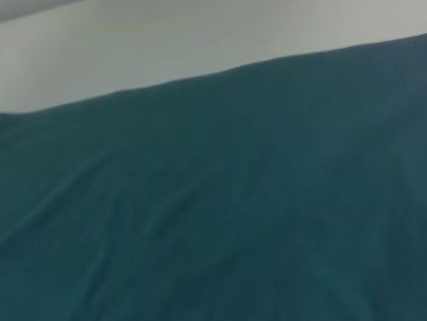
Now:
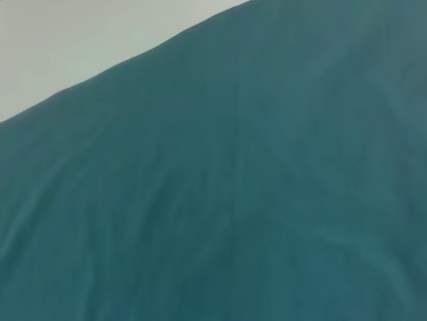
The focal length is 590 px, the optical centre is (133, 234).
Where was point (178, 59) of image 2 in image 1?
[234, 90]
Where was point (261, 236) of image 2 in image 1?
[260, 259]
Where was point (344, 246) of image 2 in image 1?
[328, 285]
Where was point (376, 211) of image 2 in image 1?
[364, 263]
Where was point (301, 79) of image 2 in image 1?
[336, 135]
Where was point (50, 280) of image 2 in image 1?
[66, 250]
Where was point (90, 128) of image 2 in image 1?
[139, 130]
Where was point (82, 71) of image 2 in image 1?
[146, 79]
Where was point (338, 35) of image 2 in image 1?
[380, 106]
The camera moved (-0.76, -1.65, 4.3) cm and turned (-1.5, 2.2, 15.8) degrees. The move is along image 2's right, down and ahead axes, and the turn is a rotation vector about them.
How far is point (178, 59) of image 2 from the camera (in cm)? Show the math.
Match in image 1: (234, 90)
Lens distortion: small
Without the rotation = (234, 90) rotated by (1.5, -2.2, -15.8) degrees = (167, 55)
Parallax in x = 167 - 178 = -11 px
Pixels from centre = 167 - 133 = 34 px
Depth = (focal length × move right - pixels from centre × move ahead) / parallax = (590 × (-0.76) - 34 × 4.3) / (-11) = (-448.4 - 146.2) / (-11) = -594.6 / (-11) = 54.1 cm
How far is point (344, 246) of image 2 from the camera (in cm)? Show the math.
Match in image 1: (328, 285)
Lens distortion: small
Without the rotation = (328, 285) rotated by (1.5, -2.2, -15.8) degrees = (308, 218)
Parallax in x = 308 - 344 = -36 px
Pixels from centre = 308 - 133 = 175 px
Depth = (focal length × move right - pixels from centre × move ahead) / parallax = (590 × (-0.76) - 175 × 4.3) / (-36) = (-448.4 - 752.5) / (-36) = -1200.9 / (-36) = 33.4 cm
